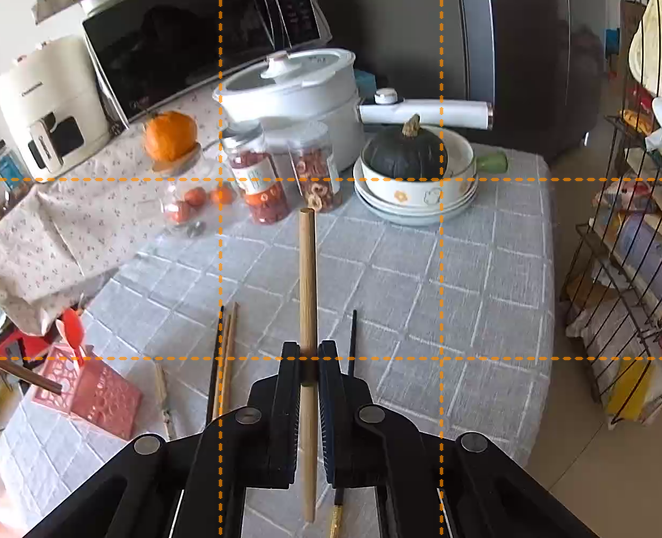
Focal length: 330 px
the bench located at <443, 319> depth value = 12.7 inches.
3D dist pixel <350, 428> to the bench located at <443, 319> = 10.5 inches.
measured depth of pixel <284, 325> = 13.9 inches.
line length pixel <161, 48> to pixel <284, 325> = 21.6 inches.
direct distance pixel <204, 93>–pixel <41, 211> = 17.8 inches.
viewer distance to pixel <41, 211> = 20.0 inches.
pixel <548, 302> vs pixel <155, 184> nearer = Pixel <548, 302>.
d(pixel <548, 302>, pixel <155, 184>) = 29.5 inches.
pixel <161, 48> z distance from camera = 17.8 inches.
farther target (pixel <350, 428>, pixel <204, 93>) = Pixel <204, 93>.
